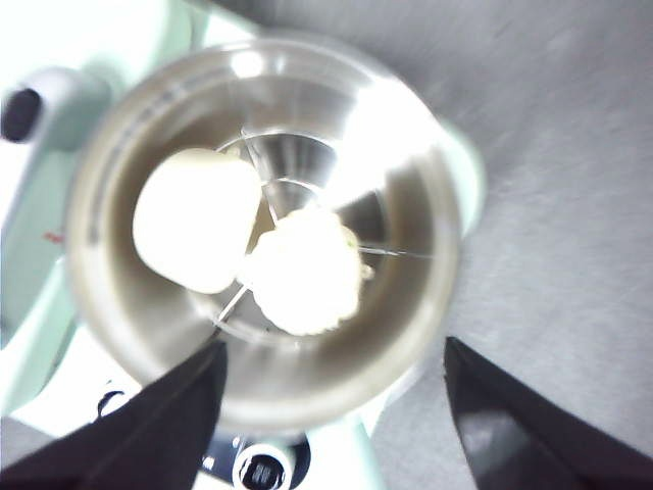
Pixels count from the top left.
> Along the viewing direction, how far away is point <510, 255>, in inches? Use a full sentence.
From where the picture was taken, point <510, 255> is about 12.5 inches away.
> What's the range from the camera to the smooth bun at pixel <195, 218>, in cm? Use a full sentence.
Measured from the camera, the smooth bun at pixel <195, 218> is 18.7 centimeters away.
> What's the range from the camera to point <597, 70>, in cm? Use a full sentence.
From the lens, point <597, 70> is about 30.7 centimeters away.
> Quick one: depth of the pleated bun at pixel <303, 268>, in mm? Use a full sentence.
The distance from the camera to the pleated bun at pixel <303, 268> is 202 millimeters.
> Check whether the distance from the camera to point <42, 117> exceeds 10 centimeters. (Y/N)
Y
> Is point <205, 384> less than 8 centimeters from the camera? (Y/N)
N
